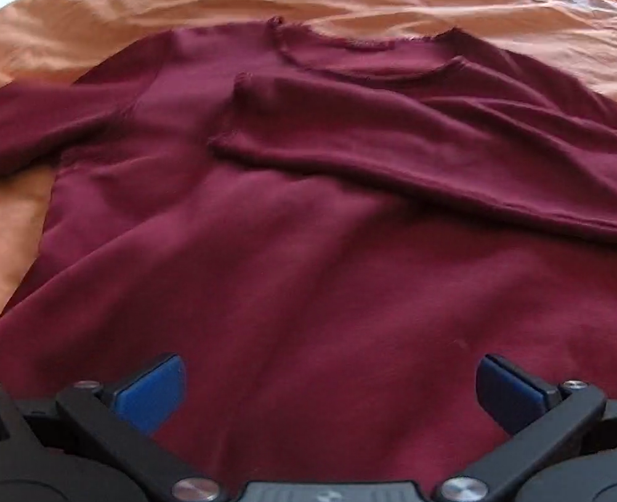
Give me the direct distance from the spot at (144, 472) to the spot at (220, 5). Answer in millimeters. 465
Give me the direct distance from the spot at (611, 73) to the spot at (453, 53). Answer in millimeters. 191
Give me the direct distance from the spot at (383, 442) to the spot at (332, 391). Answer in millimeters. 31
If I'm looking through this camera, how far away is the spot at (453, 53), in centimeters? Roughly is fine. 37
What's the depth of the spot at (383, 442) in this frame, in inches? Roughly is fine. 7
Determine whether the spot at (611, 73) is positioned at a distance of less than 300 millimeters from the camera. Nope.
